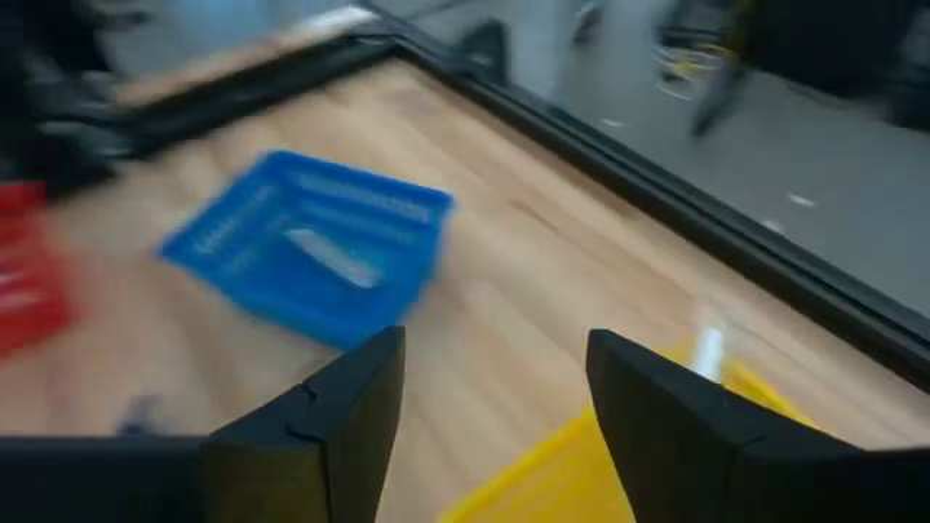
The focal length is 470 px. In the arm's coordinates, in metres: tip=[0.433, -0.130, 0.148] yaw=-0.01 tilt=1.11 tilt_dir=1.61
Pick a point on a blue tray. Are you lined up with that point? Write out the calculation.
Blue tray: pixel (310, 249)
Spot straight below the gripper: (512, 488)
Offset right in the picture ≈ -0.134 m
Offset up in the picture ≈ 0.176 m
Picture right, in the arm's axes = (cos(yaw), sin(yaw)) = (cos(-0.01), sin(-0.01)) = (1.000, -0.010)
Picture up, in the arm's axes = (-sin(yaw), cos(yaw)) = (0.010, 1.000)
Move = offset right × picture right + offset up × picture up = -0.134 × (1.000, -0.010) + 0.176 × (0.010, 1.000) = (-0.132, 0.177) m
Target = tip + move = (0.433, -0.130) + (-0.132, 0.177) = (0.301, 0.047) m
Distance to move = √((-0.132)² + 0.177²) = 0.221 m
Lined up (within 0.02 m)? 0.221 ≥ 0.02, so no
